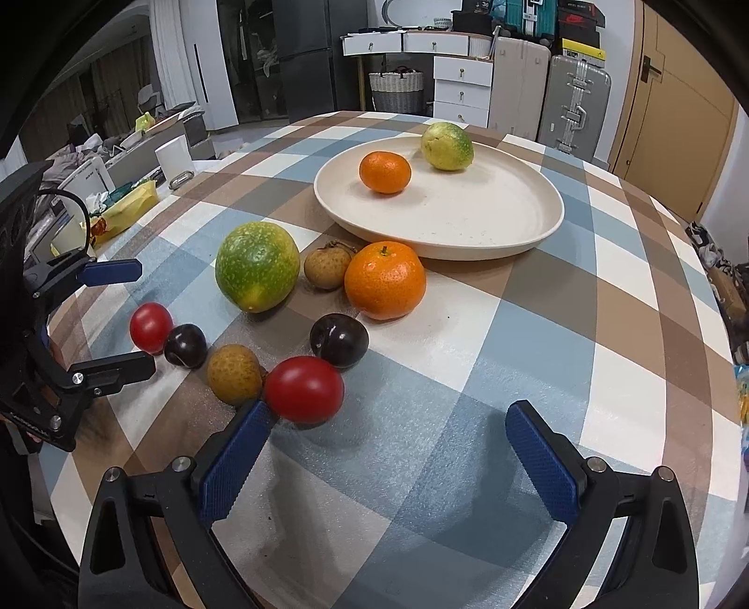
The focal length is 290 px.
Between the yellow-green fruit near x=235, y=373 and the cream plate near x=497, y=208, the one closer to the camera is the yellow-green fruit.
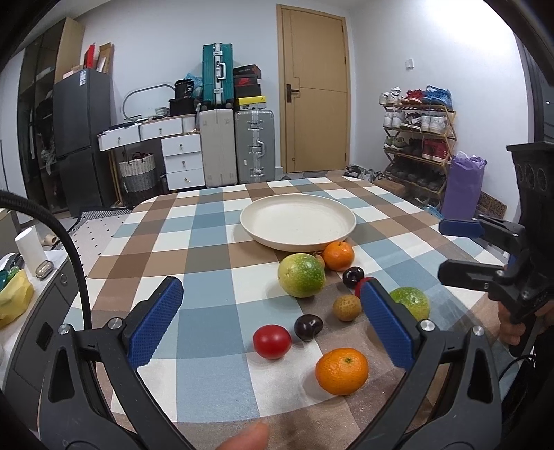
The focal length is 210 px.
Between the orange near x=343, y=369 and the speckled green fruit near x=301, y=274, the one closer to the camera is the orange.
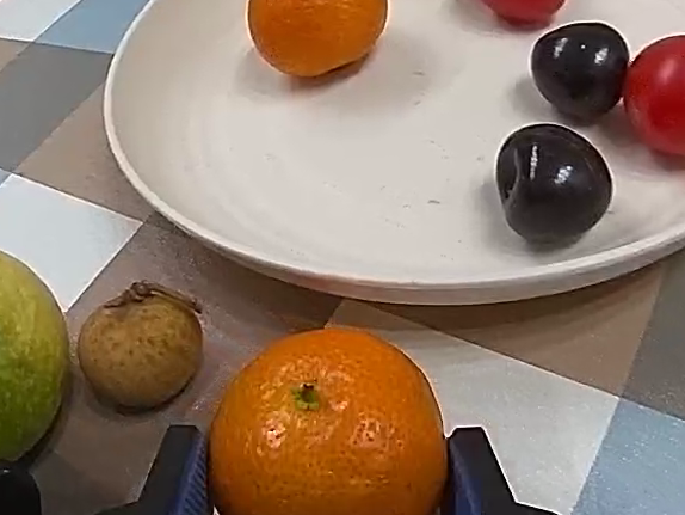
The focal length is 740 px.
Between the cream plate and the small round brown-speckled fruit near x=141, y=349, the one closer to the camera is the small round brown-speckled fruit.
